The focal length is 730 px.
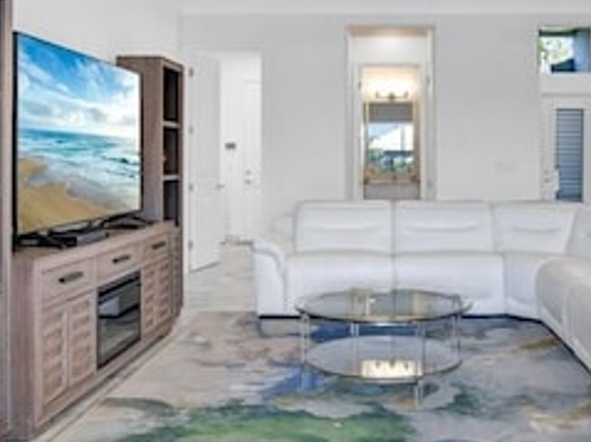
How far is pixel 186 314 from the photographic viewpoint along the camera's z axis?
18.5 ft

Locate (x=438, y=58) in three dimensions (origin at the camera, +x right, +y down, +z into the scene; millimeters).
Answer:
(1459, -1644, 7060)

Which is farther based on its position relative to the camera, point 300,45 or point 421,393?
point 300,45

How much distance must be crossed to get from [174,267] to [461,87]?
3508mm

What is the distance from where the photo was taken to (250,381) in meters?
3.92

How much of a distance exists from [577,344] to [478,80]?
385 centimetres

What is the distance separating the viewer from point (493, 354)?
4207mm

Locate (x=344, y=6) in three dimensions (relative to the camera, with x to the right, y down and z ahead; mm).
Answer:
(505, -2095, 6922)

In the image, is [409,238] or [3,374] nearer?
[3,374]

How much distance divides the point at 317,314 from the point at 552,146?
789cm

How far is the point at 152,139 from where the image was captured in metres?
5.21

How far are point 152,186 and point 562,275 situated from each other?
2.81 meters

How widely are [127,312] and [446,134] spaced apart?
13.1ft

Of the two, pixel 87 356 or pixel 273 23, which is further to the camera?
pixel 273 23

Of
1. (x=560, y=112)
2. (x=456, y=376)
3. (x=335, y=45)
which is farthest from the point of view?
(x=560, y=112)

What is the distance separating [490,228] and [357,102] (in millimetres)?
3429

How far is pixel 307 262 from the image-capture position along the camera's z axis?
16.8ft

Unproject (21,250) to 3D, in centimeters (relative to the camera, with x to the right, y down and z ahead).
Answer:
(-123, 12, 361)

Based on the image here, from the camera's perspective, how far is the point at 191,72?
24.1 ft

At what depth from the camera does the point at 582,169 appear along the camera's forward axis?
10452mm

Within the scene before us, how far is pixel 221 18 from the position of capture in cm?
725

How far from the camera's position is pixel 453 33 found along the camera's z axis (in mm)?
7013

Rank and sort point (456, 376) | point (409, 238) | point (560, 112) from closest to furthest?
point (456, 376), point (409, 238), point (560, 112)
